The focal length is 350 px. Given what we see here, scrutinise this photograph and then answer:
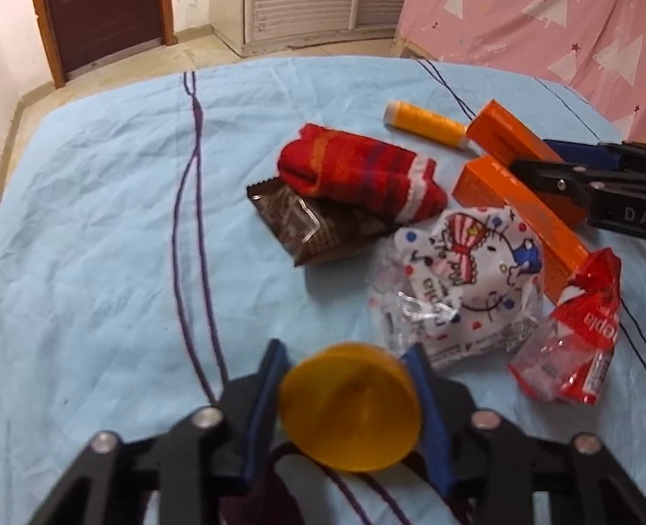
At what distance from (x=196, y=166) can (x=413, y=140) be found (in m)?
0.133

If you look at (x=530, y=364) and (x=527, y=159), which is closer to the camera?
(x=530, y=364)

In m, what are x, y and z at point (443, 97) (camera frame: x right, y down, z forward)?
(0.095, -0.133, 0.251)

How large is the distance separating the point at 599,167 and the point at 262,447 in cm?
23.8

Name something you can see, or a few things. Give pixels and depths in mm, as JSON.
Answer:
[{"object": "yellow cap", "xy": [350, 405], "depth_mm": 95}, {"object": "red sock", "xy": [363, 177], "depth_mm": 139}]

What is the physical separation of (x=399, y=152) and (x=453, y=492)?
0.512ft

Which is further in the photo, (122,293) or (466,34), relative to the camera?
(466,34)

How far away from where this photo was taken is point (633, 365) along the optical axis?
0.127 m

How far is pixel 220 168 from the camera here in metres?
0.181

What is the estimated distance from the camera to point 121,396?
0.110 meters

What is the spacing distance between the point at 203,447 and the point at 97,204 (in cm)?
15.2

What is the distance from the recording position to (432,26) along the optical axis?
1413 mm

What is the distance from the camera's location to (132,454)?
0.224 feet

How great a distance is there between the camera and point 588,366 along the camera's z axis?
0.284ft

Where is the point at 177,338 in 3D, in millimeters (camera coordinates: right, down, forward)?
(-57, 29, 127)

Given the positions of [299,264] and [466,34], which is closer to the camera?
[299,264]

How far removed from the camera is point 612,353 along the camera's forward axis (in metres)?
0.087

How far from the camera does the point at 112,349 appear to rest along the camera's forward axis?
120 mm
